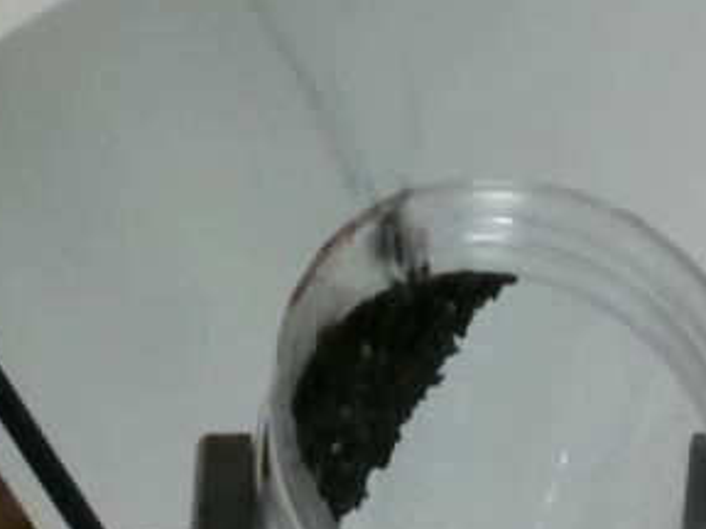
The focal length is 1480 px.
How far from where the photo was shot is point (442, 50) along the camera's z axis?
3.282 feet

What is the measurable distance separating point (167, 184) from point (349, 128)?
0.453 feet

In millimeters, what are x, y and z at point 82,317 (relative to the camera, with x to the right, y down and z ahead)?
(-199, 39, 1079)

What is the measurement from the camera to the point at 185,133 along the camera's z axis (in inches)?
41.22

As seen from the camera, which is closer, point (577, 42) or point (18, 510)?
point (577, 42)

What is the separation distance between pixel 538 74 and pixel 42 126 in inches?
13.89

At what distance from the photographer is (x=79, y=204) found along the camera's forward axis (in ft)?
3.50

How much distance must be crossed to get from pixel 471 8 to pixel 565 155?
11.5 centimetres

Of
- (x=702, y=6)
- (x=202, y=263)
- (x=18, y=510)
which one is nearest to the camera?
(x=702, y=6)

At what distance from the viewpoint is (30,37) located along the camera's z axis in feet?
3.48

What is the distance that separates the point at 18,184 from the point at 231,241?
0.16 meters

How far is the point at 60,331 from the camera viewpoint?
42.60 inches

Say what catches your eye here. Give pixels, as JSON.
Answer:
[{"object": "dark granules", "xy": [386, 375]}, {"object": "jar", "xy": [533, 449]}]

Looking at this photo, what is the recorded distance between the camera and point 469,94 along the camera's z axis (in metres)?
1.00

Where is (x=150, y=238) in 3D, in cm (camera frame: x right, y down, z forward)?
(-14.6, -1.9, 106.5)

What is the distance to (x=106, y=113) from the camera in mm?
1054

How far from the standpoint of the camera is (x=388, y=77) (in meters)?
1.01

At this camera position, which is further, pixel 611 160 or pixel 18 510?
pixel 18 510
